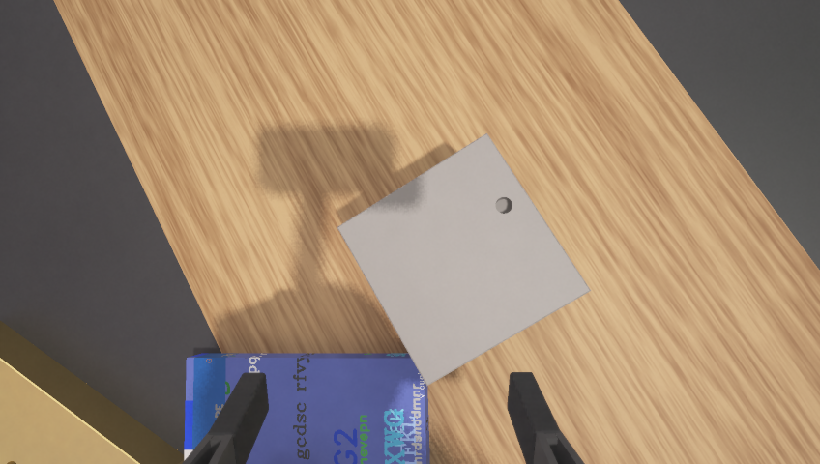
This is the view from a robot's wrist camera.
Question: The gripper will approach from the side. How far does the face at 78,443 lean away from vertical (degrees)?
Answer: 90 deg

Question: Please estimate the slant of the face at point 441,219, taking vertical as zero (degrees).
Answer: 90 deg

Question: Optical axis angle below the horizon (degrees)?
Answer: 79 deg

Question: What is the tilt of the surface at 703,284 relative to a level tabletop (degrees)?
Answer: 0 deg

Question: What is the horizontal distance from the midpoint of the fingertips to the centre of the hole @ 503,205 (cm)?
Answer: 7.3cm

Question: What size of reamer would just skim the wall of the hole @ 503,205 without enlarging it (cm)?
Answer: 0.6cm

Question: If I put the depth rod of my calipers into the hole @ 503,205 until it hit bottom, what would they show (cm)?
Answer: 0.5cm

